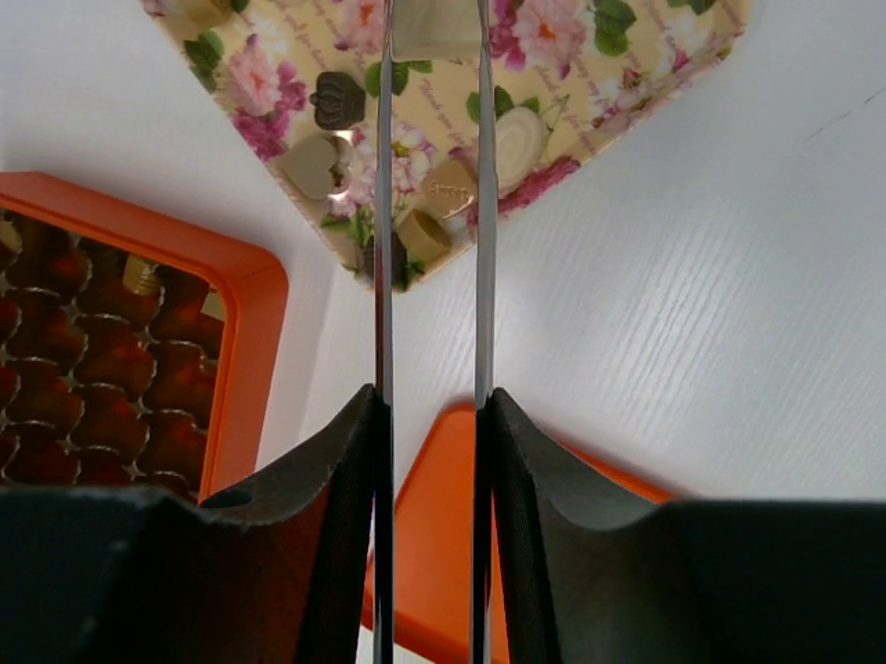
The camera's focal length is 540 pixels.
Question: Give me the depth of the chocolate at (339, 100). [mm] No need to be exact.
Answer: 249 millimeters

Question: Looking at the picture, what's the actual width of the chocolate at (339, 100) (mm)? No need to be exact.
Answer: 25 millimeters

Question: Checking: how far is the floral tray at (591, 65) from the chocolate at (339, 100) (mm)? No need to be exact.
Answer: 115 millimeters

